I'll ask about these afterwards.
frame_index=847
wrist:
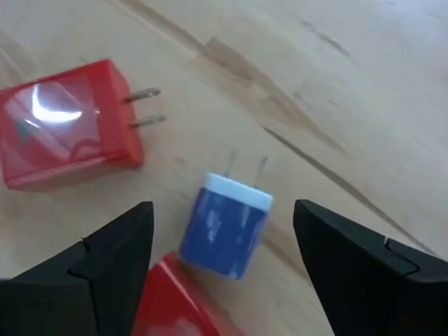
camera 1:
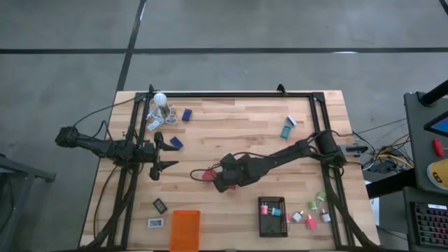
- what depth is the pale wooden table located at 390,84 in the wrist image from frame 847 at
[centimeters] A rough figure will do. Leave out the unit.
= 15
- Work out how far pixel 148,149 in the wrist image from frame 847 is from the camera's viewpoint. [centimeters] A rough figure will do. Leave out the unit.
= 15
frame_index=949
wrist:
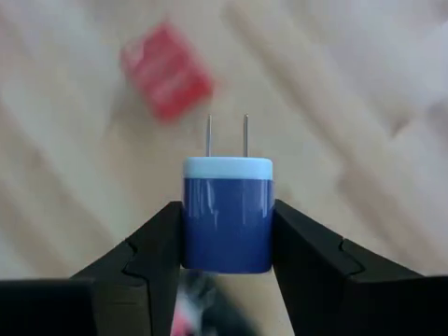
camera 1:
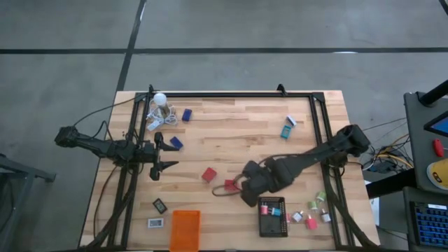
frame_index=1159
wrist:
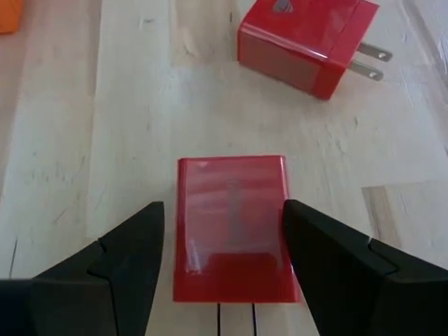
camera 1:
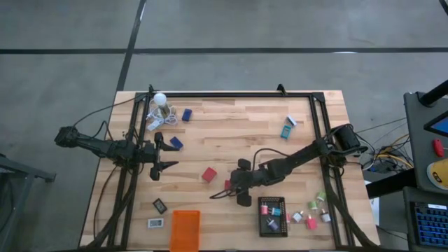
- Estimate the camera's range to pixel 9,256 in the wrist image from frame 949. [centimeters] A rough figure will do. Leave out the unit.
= 24
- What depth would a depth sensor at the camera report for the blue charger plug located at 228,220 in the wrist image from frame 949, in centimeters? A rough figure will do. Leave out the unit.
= 9
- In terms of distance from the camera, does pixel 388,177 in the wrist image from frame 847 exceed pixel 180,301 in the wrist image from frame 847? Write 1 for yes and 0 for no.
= 1
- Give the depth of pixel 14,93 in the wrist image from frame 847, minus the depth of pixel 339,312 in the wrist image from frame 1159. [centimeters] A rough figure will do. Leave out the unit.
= 5
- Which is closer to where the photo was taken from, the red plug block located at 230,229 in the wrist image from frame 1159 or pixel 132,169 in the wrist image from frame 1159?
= red plug block located at 230,229 in the wrist image from frame 1159
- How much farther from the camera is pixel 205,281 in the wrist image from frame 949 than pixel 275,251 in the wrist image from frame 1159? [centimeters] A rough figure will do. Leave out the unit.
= 11
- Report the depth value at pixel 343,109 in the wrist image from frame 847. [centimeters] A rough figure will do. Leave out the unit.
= 15
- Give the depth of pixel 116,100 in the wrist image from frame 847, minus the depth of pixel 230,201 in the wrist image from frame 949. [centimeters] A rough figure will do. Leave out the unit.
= 3
